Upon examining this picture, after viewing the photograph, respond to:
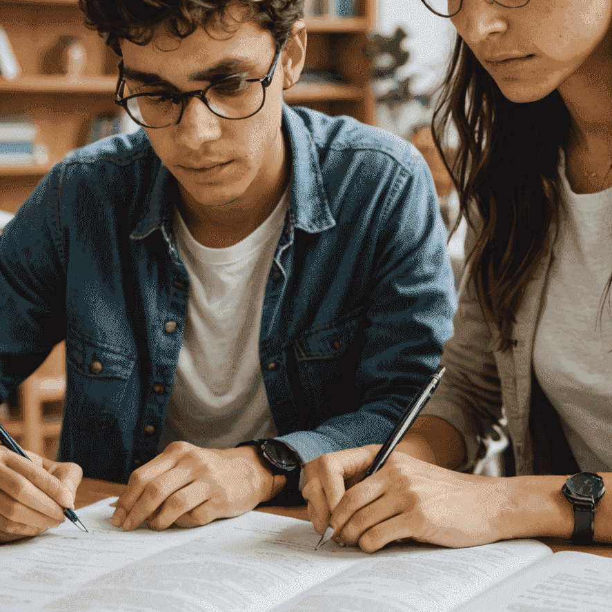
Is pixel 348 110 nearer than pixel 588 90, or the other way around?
pixel 588 90

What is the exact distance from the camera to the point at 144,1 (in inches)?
47.4

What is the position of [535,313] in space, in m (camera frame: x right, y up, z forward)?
(0.27, -0.01, 1.24)

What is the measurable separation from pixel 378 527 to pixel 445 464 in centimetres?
30

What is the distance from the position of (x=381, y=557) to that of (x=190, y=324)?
0.61 m

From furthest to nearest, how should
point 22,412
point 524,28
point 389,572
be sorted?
point 22,412, point 524,28, point 389,572

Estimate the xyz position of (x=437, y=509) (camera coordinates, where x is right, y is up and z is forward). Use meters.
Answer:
(0.11, -0.17, 0.91)

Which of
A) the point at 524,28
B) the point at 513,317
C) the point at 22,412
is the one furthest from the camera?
the point at 22,412

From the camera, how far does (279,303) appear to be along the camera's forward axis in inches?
54.7

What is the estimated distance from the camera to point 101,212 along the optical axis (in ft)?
4.68

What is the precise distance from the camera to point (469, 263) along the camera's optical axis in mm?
1302

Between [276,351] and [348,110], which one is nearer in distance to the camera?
[276,351]

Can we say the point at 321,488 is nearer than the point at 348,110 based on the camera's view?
Yes

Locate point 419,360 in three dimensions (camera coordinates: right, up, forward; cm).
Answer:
(14, -7, 132)

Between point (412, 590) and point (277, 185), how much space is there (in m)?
0.78

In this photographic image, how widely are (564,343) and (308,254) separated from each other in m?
0.37

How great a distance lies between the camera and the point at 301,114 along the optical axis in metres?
1.54

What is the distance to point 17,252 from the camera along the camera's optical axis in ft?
4.72

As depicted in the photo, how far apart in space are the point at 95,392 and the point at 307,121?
469 millimetres

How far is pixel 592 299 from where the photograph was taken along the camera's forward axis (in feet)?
3.93

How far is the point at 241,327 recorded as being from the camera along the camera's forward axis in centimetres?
143

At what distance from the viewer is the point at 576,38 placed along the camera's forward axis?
1.06 meters

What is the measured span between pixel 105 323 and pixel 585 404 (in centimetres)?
61
